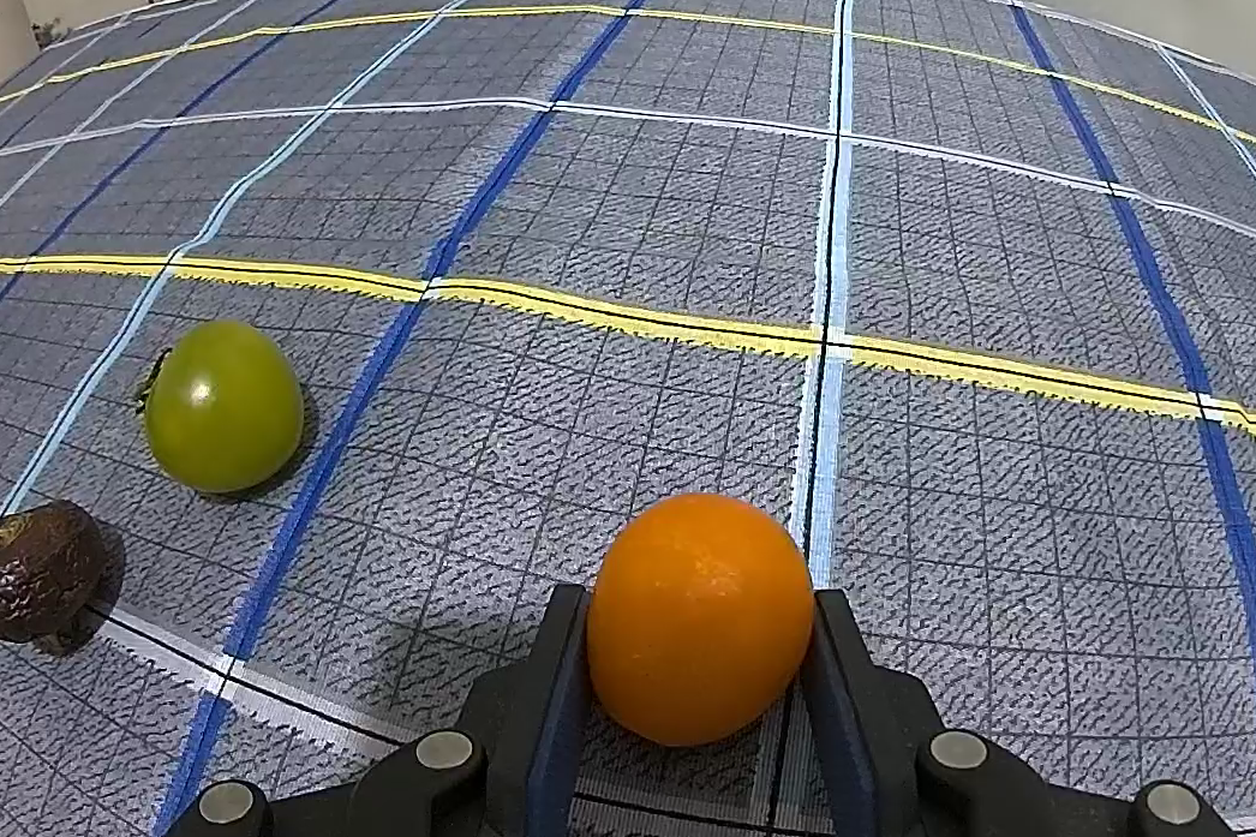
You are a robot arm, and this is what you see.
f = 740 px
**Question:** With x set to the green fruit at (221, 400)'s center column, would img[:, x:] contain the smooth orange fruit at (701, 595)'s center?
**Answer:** Yes

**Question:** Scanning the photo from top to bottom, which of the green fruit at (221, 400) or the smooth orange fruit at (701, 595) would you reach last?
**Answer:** The smooth orange fruit

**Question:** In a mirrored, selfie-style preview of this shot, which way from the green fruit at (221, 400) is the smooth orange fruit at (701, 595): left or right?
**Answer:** Left

